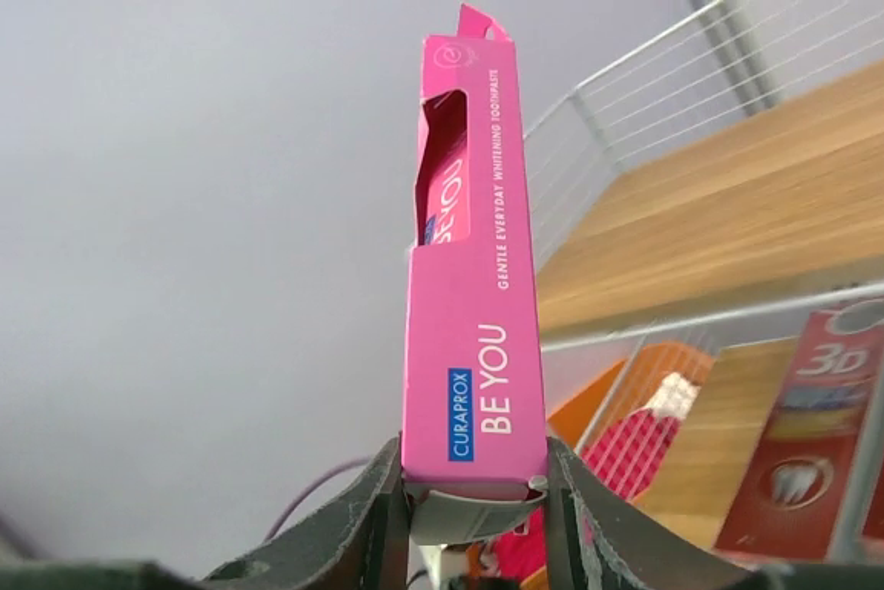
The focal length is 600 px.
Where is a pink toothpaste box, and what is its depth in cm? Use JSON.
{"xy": [474, 261], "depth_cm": 15.1}
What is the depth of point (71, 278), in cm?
63.0
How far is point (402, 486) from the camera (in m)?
0.12
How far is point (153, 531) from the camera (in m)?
0.74
